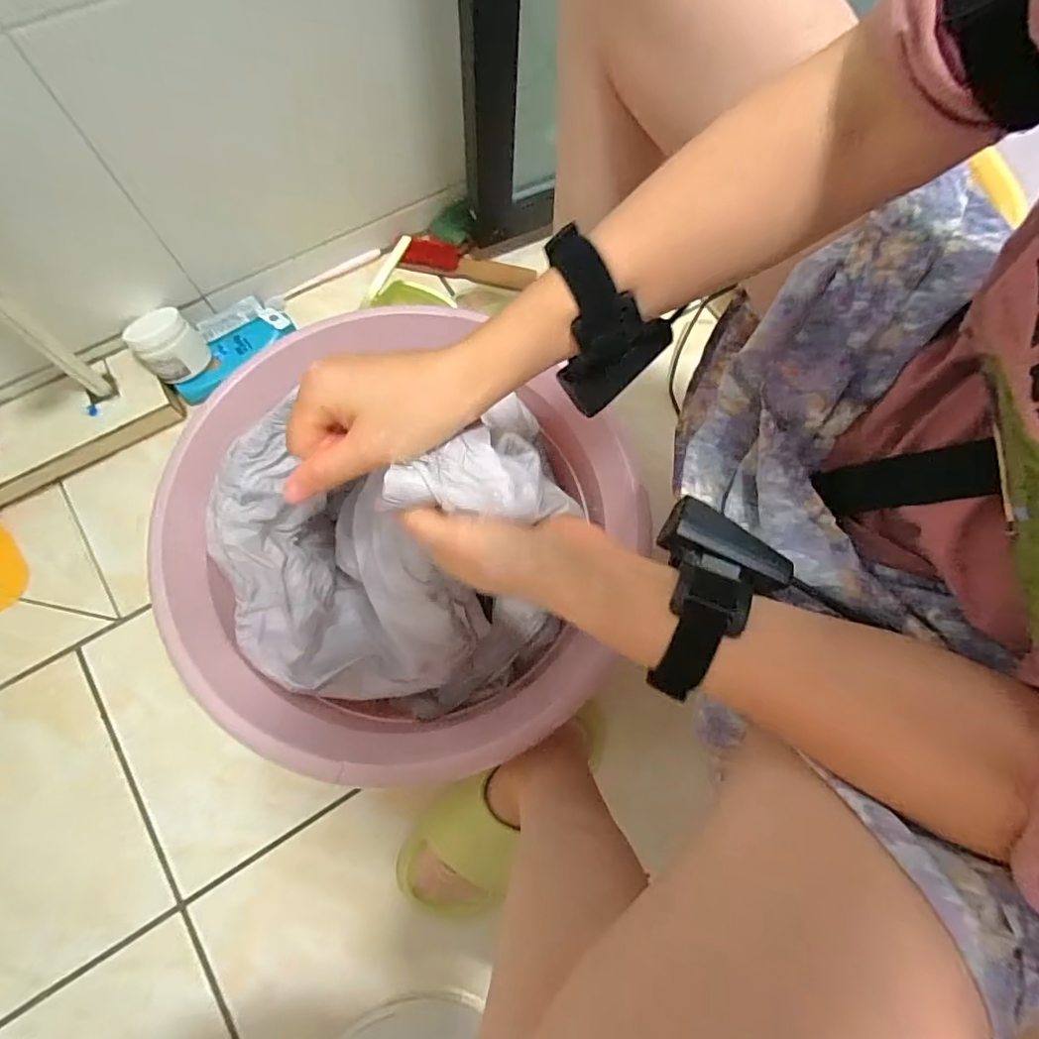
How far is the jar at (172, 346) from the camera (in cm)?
69.5
